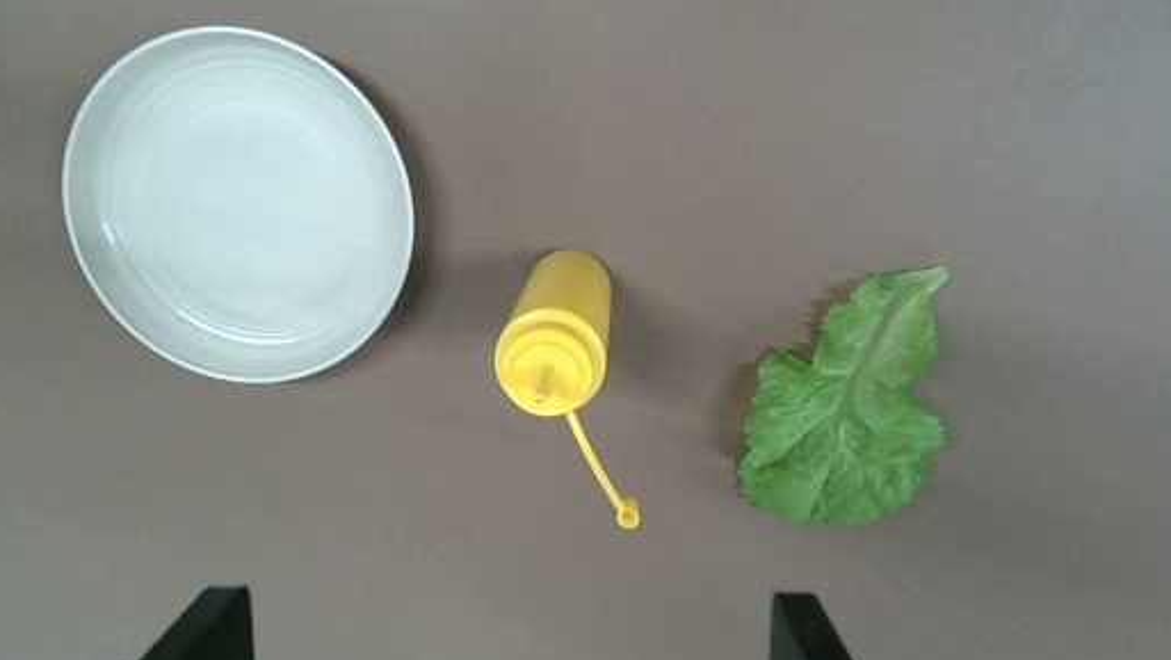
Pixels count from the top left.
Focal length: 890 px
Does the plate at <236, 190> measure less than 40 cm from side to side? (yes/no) yes
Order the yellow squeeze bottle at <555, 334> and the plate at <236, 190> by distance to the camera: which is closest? the yellow squeeze bottle
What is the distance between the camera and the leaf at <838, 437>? 50.1 cm
